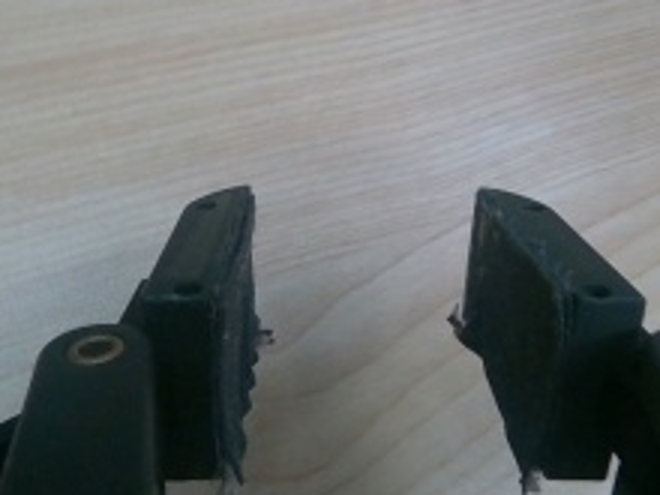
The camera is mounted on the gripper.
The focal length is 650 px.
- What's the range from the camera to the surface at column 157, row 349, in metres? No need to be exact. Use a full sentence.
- The surface at column 157, row 349 sits 0.08 metres from the camera.
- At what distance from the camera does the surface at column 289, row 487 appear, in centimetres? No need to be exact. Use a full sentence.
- In camera coordinates, the surface at column 289, row 487 has a depth of 12 centimetres.
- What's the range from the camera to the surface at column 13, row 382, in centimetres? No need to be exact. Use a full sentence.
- From the lens, the surface at column 13, row 382 is about 12 centimetres away.
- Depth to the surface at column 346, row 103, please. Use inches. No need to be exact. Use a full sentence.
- The camera sees the surface at column 346, row 103 at a depth of 6 inches.
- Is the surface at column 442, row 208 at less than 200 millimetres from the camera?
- yes
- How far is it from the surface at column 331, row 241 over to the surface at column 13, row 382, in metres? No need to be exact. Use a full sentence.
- The straight-line distance between the surface at column 331, row 241 and the surface at column 13, row 382 is 0.07 metres.
